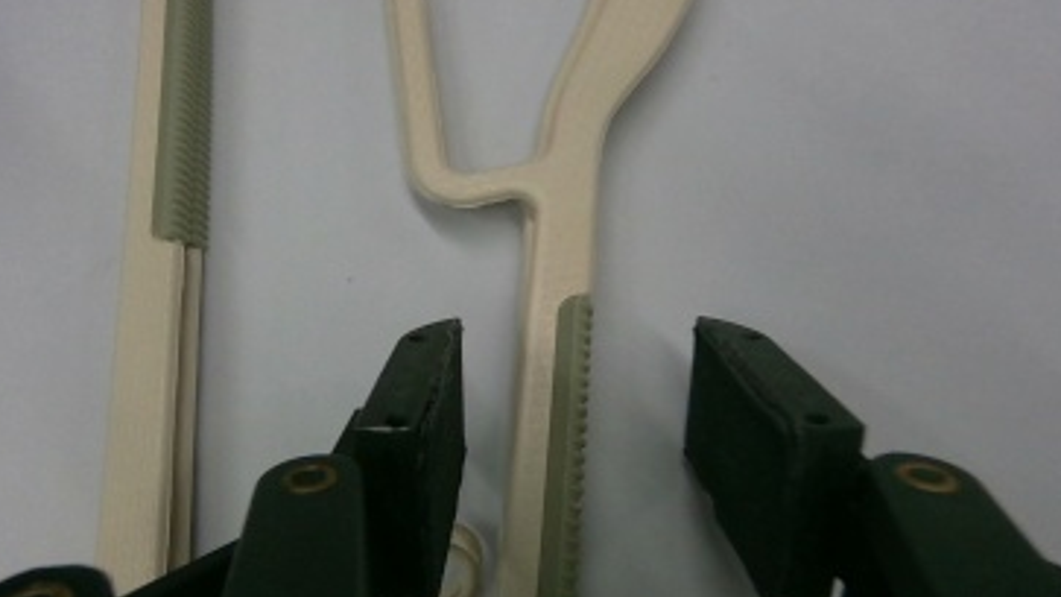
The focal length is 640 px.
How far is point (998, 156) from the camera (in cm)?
12.4
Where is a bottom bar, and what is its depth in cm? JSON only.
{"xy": [156, 343], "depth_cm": 12.4}
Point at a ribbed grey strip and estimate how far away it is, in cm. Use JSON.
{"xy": [574, 463], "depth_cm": 11.0}
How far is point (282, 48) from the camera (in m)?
0.150
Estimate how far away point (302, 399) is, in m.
0.121
